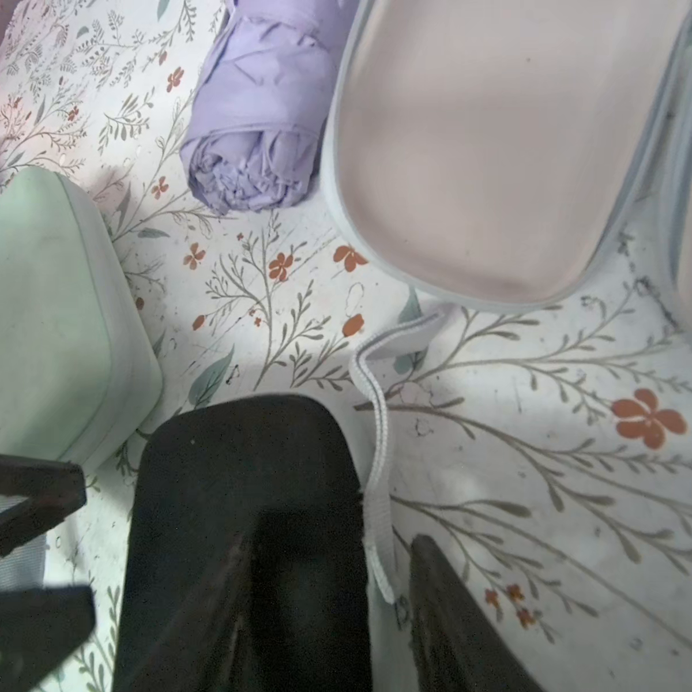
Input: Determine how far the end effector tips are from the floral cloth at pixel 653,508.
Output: roughly 8.0 cm
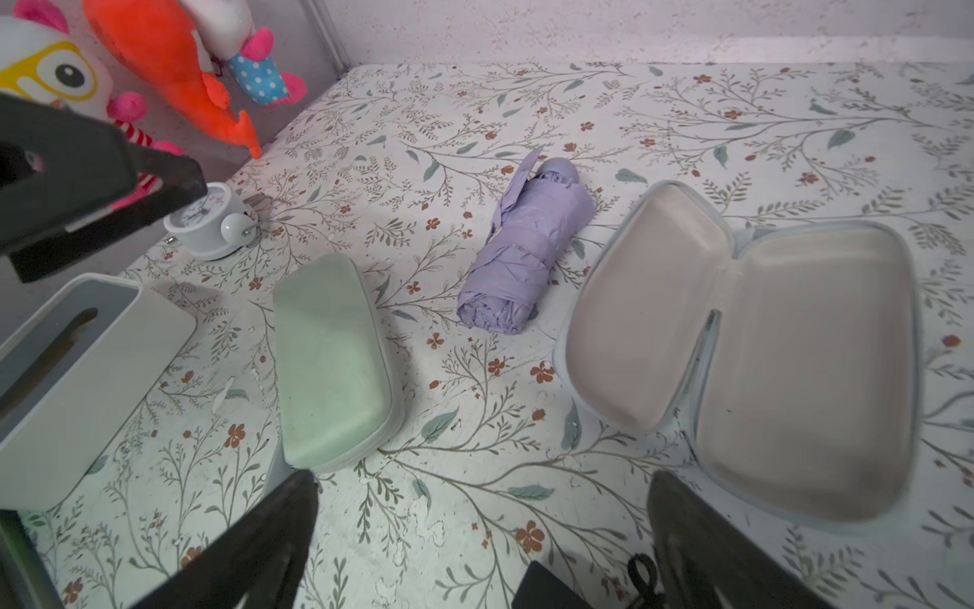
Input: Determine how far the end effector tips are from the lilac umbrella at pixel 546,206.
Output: roughly 22.9 cm
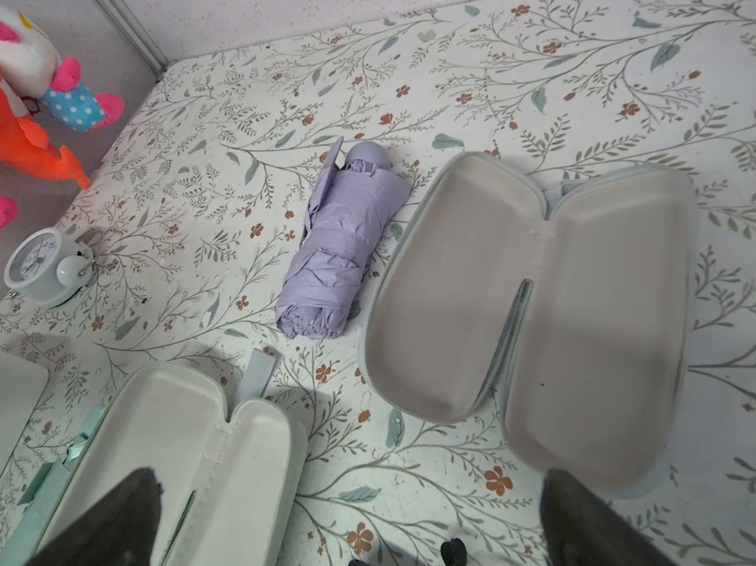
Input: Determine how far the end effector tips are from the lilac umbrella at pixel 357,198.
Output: roughly 24.7 cm
